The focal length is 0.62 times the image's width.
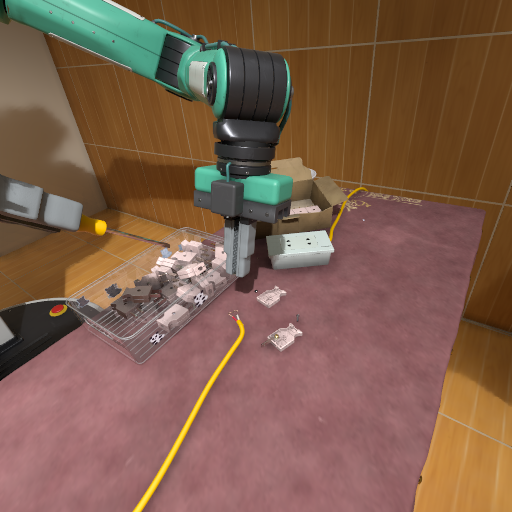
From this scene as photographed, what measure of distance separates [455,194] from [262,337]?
81.6cm

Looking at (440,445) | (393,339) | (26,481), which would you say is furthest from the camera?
(440,445)

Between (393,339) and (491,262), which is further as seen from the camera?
(491,262)

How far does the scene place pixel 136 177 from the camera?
186.6 centimetres

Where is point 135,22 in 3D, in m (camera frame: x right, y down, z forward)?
(-0.208, -0.404, 0.561)

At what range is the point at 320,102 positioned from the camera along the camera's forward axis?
3.458ft

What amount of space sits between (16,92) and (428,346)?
214.5 centimetres

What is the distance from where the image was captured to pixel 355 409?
0.376 meters

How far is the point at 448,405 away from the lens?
2.930 feet

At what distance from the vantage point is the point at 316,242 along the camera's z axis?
2.009ft

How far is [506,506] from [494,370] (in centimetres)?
37.7

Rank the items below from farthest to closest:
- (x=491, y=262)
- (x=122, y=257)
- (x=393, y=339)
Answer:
(x=122, y=257) → (x=491, y=262) → (x=393, y=339)

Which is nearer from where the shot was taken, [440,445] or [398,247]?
[398,247]

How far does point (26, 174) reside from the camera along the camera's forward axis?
1.801 metres

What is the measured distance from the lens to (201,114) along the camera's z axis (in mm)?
1361

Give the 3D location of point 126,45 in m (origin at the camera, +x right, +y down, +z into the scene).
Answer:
(-0.227, -0.369, 0.568)

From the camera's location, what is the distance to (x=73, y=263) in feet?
5.508

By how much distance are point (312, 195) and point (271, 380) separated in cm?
54.3

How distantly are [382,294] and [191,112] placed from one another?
119.3 cm

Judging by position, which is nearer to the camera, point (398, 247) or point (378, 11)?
point (398, 247)

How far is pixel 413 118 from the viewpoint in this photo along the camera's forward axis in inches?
36.47

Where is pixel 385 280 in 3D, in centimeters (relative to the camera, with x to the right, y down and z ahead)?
(22.5, 4.3, 56.2)

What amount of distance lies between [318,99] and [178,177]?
0.853 m
